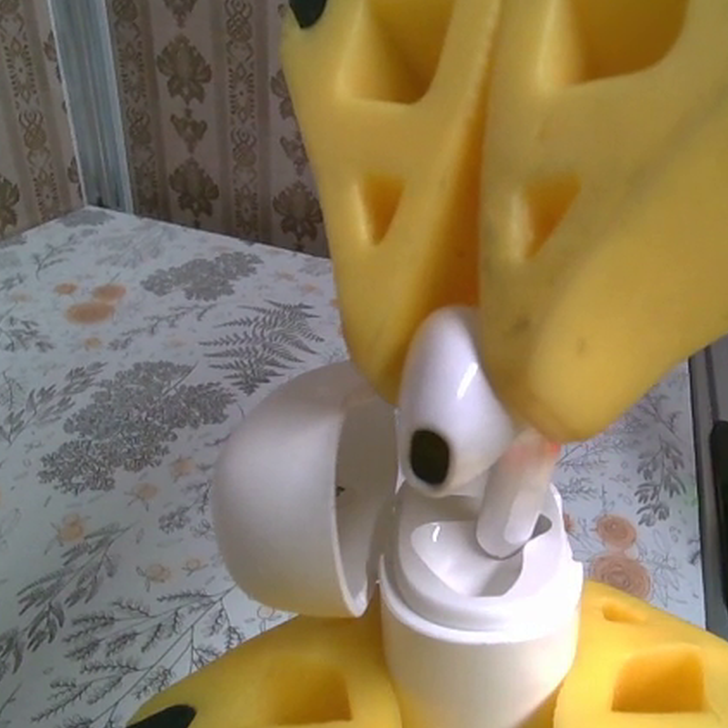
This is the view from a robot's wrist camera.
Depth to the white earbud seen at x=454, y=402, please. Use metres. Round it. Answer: It's about 0.05 metres away.
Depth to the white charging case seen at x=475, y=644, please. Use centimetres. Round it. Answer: 6 centimetres, roughly.
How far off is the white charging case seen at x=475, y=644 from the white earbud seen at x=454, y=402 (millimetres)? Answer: roughly 22 millimetres
